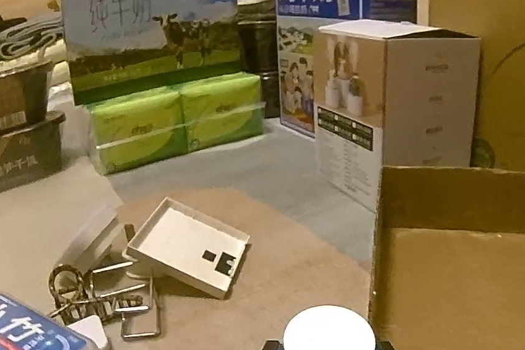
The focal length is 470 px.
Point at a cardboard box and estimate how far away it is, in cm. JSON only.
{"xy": [395, 88], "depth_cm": 41.2}
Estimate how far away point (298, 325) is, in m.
0.14
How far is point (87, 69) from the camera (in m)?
0.56
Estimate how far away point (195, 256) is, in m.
0.38
